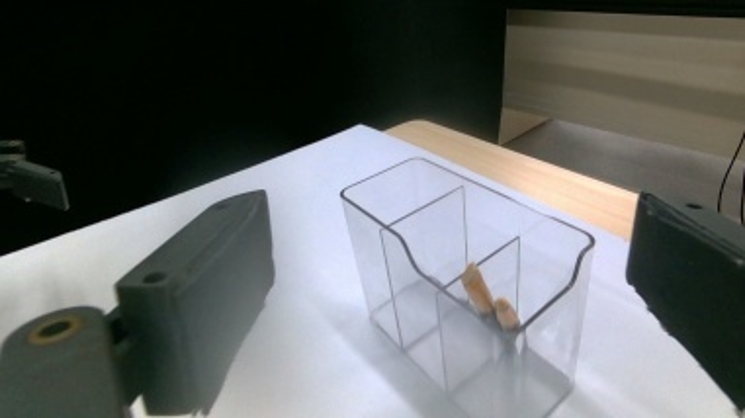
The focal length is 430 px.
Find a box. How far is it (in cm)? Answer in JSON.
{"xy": [431, 221], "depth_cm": 23.9}
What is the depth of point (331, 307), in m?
0.304
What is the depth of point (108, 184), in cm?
75.0
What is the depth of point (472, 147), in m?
0.550
